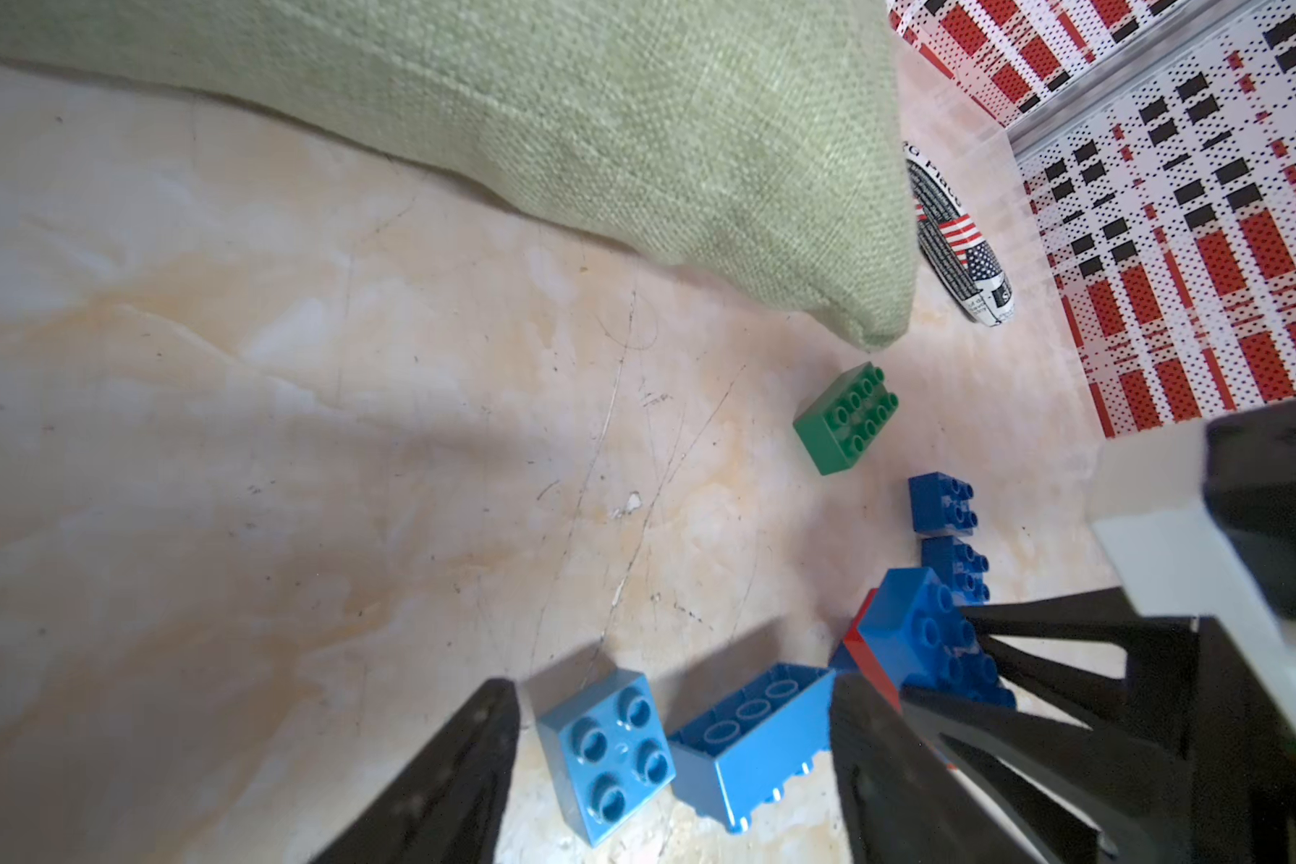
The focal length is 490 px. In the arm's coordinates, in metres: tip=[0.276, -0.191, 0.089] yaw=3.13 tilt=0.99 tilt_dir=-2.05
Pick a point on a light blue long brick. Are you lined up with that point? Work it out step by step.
Light blue long brick: pixel (752, 739)
Going straight down, the gripper lands at: (533, 674)
Gap right in the image ≈ 0.065 m
Gap up in the image ≈ -0.019 m
Image right, in the arm's axes = (cos(yaw), sin(yaw)) = (cos(3.13), sin(3.13)) = (-1.000, 0.012)
Image up, in the arm's axes = (-sin(yaw), cos(yaw)) = (-0.012, -1.000)
Move = gap right * image right + gap up * image up = 0.065 * (-1.000, 0.012) + (-0.019) * (-0.012, -1.000) = (-0.065, 0.020) m
New position = tip + move = (0.276, -0.191) + (-0.065, 0.020) = (0.211, -0.171) m
Distance to move = sqrt((-0.065)^2 + 0.020^2) = 0.068 m
Lined up (within 0.02 m)? 0.068 >= 0.02, so no
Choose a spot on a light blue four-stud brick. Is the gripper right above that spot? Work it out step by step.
Light blue four-stud brick: pixel (609, 755)
Going straight down, the gripper lands at: (533, 674)
Gap right in the image ≈ 0.017 m
Gap up in the image ≈ -0.020 m
Image right, in the arm's axes = (cos(yaw), sin(yaw)) = (cos(3.13), sin(3.13)) = (-1.000, 0.012)
Image up, in the arm's axes = (-sin(yaw), cos(yaw)) = (-0.012, -1.000)
Move = gap right * image right + gap up * image up = 0.017 * (-1.000, 0.012) + (-0.020) * (-0.012, -1.000) = (-0.017, 0.020) m
New position = tip + move = (0.276, -0.191) + (-0.017, 0.020) = (0.259, -0.171) m
Distance to move = sqrt((-0.017)^2 + 0.020^2) = 0.026 m
Lined up (within 0.02 m)? 0.026 >= 0.02, so no
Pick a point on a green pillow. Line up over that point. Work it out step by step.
Green pillow: pixel (496, 107)
Going straight down, the gripper lands at: (533, 674)
Gap right in the image ≈ -0.049 m
Gap up in the image ≈ 0.112 m
Image right, in the arm's axes = (cos(yaw), sin(yaw)) = (cos(3.13), sin(3.13)) = (-1.000, 0.012)
Image up, in the arm's axes = (-sin(yaw), cos(yaw)) = (-0.012, -1.000)
Move = gap right * image right + gap up * image up = -0.049 * (-1.000, 0.012) + 0.112 * (-0.012, -1.000) = (0.048, -0.113) m
New position = tip + move = (0.276, -0.191) + (0.048, -0.113) = (0.324, -0.304) m
Distance to move = sqrt(0.048^2 + (-0.113)^2) = 0.123 m
Lined up to begin with (within 0.02 m)? 0.123 >= 0.02, so no
